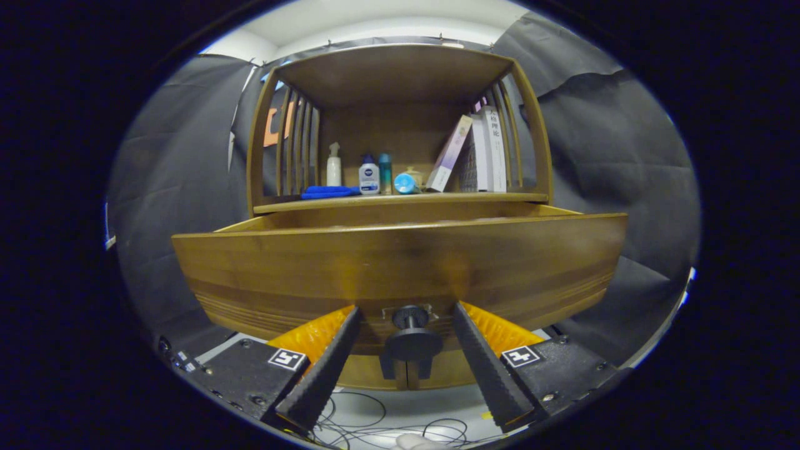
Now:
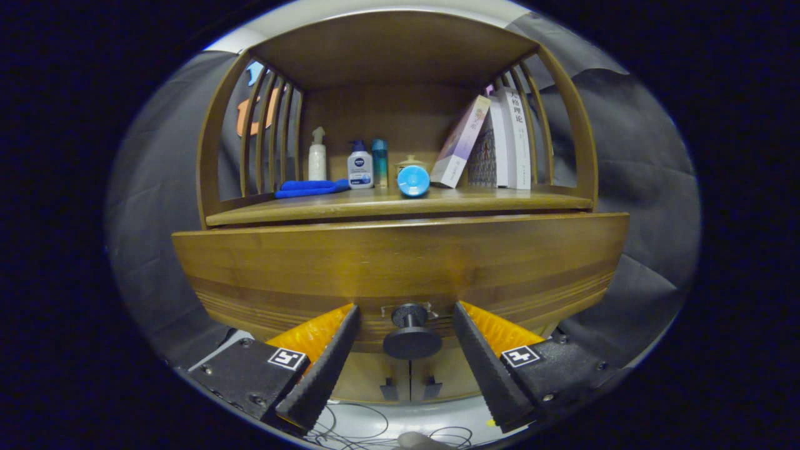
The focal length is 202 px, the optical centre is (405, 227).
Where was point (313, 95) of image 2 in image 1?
[329, 114]
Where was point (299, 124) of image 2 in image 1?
[317, 138]
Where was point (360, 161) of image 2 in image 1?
[369, 171]
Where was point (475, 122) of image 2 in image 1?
[458, 138]
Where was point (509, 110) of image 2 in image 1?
[487, 126]
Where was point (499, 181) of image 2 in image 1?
[479, 186]
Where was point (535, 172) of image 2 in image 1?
[510, 178]
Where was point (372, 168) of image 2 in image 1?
[379, 177]
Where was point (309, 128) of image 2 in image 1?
[326, 142]
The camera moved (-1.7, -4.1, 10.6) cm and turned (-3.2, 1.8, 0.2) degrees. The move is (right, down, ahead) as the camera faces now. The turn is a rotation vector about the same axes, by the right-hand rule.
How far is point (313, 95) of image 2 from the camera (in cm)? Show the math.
Match in image 1: (329, 114)
Lens distortion: too large to triangulate
Estimated depth ≈ 41.7 cm
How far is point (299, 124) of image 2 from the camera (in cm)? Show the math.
Match in image 1: (317, 138)
Lens distortion: too large to triangulate
Estimated depth ≈ 42.0 cm
